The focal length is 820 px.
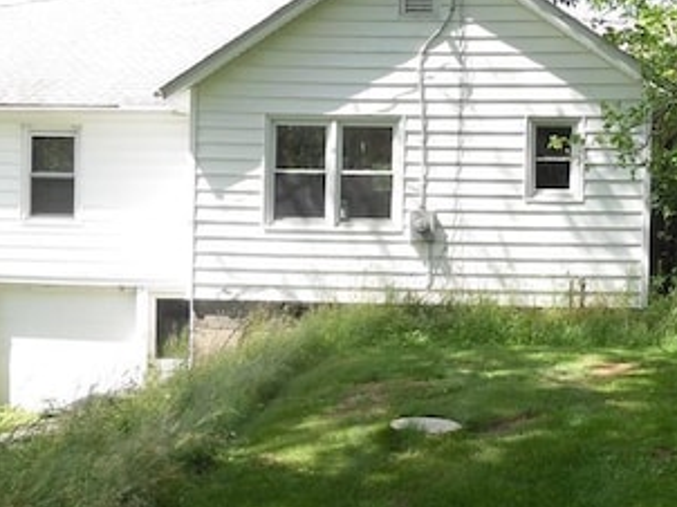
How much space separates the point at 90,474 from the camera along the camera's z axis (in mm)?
4906

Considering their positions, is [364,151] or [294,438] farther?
[364,151]

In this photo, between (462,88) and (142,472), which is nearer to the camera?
(142,472)

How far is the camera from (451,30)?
11.9 m

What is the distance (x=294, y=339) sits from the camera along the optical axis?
382 inches

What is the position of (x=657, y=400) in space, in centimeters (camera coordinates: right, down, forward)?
(273, 125, 702)

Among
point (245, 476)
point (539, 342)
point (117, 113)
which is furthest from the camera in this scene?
point (117, 113)

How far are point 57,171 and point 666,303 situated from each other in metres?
9.63

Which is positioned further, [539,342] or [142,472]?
[539,342]

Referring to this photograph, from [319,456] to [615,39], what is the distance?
1181 cm

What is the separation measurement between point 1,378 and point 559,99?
9900mm

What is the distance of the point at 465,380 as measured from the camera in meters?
7.92

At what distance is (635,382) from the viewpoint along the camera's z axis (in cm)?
769

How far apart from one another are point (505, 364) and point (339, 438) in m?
2.97

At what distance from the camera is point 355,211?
39.8 ft

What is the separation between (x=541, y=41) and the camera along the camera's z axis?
11793 mm

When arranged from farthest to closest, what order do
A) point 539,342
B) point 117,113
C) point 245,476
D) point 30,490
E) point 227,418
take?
1. point 117,113
2. point 539,342
3. point 227,418
4. point 245,476
5. point 30,490

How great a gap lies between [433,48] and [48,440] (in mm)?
8159

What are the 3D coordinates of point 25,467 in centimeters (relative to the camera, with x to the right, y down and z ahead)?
(-197, 134, 517)

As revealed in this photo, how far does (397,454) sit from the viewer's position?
5945mm

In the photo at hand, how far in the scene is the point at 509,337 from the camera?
10.5 meters

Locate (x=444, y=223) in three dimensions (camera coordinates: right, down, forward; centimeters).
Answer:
(156, -45, 1195)

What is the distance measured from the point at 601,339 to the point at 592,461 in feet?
16.0
